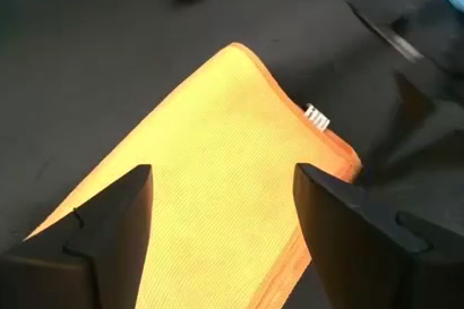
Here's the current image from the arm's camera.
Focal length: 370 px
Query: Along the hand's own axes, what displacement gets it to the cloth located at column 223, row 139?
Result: 0.5 inches to the right / 2.0 inches down / 5.9 inches forward
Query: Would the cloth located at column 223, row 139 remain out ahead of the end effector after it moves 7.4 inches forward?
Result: no
